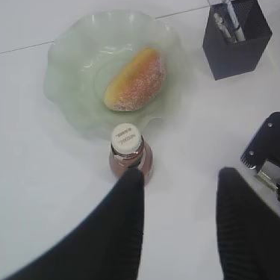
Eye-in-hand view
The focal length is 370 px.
From the fingertips, how far forward (along the gripper axis) is the pen holder at column 236, row 46?
Approximately 413 millimetres.
The bread at column 134, row 77: still ahead of the fingertips after they advance 200 millimetres in the direction they face? Yes or no?
Yes.
sideways move needed to align with the coffee at column 130, row 156?
Left 52 millimetres.
Relative to the gripper, is the bread at column 134, row 77 on the left? Yes or no?
Yes.
Looking down from my wrist, is the pen holder at column 236, row 46 off to my left? Yes or no?
No.
